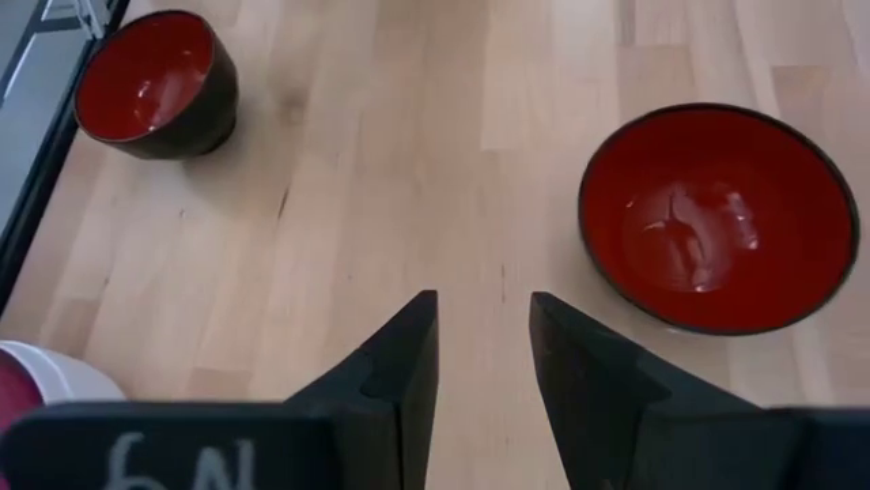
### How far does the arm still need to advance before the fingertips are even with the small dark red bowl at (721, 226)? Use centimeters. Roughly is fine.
About 13 centimeters

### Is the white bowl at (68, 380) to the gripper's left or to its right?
Left

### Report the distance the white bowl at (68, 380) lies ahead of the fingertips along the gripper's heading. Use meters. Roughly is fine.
About 0.11 meters

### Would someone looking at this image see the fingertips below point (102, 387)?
No

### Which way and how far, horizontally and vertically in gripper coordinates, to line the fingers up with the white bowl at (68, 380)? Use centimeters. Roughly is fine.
22 centimeters to the left, 10 centimeters down

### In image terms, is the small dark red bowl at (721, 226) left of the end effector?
No

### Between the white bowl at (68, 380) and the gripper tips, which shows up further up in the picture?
The gripper tips

